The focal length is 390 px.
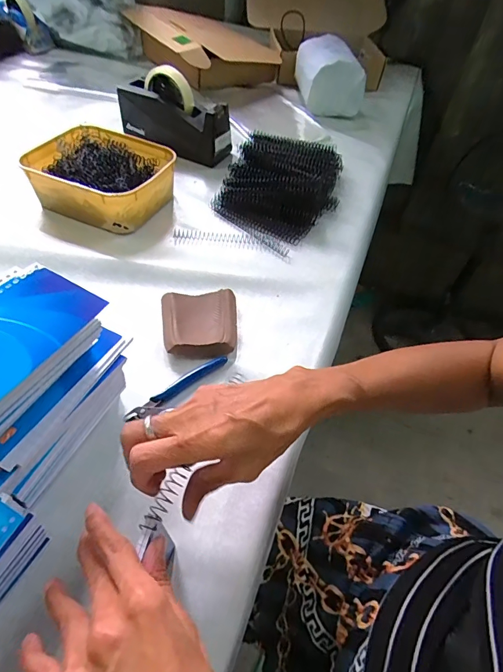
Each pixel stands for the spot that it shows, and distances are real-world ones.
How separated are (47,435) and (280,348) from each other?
0.255 m

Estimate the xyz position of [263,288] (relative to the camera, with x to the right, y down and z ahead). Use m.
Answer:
(0.015, -0.063, 0.521)

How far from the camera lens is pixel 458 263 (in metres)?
1.449

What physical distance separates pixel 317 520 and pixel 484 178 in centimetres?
111.4

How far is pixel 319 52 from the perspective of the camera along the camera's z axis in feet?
2.920

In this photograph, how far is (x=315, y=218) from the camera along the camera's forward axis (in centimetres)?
60.2

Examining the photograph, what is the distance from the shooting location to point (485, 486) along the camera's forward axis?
1206 mm

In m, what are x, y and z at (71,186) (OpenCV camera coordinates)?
(-0.249, -0.206, 0.533)

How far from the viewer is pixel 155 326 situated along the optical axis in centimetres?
48.3

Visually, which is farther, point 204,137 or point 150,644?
point 204,137

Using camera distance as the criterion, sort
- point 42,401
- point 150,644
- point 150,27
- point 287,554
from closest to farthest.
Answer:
point 150,644, point 42,401, point 287,554, point 150,27

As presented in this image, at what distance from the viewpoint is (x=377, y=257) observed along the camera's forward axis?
5.116ft

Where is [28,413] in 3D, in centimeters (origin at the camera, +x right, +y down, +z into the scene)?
(-16.9, 5.8, 29.7)

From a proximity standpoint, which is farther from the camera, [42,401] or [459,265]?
[459,265]

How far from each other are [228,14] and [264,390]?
156.3 centimetres

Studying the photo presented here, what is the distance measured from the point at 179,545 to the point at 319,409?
0.544 ft

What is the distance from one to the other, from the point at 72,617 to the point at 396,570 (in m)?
0.304

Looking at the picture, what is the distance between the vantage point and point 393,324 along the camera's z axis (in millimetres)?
1641

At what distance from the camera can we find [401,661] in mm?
302

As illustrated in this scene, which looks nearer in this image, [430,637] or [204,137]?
[430,637]

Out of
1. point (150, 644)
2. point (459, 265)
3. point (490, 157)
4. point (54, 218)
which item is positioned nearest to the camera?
point (150, 644)

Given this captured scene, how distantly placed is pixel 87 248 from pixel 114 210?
6.5cm

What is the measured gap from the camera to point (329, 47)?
0.877 meters
